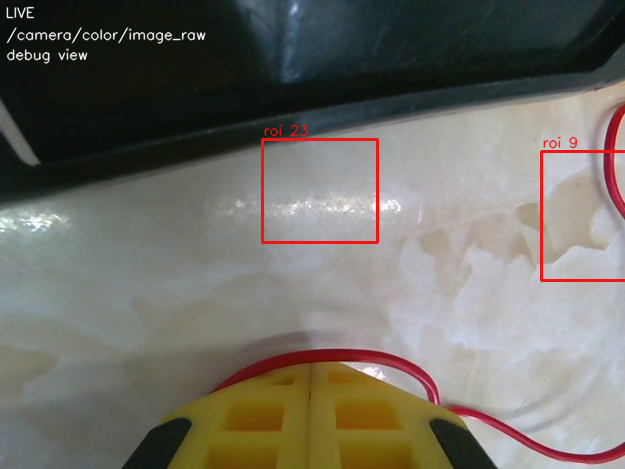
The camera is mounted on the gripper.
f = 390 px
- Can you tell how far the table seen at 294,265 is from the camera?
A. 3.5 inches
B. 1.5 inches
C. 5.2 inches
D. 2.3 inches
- A
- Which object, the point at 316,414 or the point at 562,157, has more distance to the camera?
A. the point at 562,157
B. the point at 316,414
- A
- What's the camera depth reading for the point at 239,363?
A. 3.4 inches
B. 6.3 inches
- A
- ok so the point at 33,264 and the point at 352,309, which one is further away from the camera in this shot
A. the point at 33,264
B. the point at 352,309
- B
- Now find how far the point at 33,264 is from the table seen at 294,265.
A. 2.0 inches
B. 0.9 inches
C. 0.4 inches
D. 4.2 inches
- A
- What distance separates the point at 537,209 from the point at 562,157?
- 0.7 inches
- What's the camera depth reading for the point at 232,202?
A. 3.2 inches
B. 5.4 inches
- A
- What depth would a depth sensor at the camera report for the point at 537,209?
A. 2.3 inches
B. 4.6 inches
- B
